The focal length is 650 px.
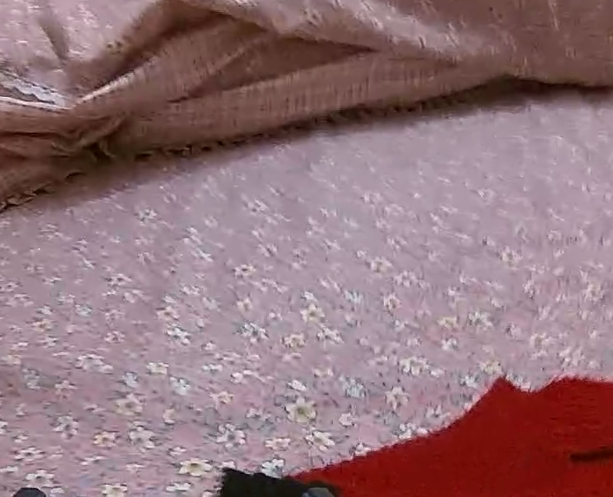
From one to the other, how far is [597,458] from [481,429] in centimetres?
4.5

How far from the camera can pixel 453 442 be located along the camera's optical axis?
21.5 centimetres

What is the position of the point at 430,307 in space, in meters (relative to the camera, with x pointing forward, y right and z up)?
(0.300, 0.058, -0.026)

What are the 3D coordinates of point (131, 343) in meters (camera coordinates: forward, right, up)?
(0.296, -0.082, -0.044)

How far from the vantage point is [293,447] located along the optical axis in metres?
0.23

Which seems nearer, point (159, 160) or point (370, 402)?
point (370, 402)

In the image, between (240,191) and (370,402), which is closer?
(370,402)

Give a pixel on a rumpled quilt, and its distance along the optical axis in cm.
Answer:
(263, 33), 44.7 cm

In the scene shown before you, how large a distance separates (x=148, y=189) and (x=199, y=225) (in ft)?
0.23

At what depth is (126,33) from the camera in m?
0.41

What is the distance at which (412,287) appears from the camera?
31.5 centimetres

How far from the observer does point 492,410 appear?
0.23 metres

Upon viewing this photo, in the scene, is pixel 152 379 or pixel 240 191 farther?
pixel 240 191

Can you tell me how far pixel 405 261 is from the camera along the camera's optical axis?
0.34 m

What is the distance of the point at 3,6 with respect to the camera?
0.47 metres

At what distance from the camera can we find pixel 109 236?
0.39 m

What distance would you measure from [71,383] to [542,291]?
0.23 m

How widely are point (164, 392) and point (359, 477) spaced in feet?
0.32
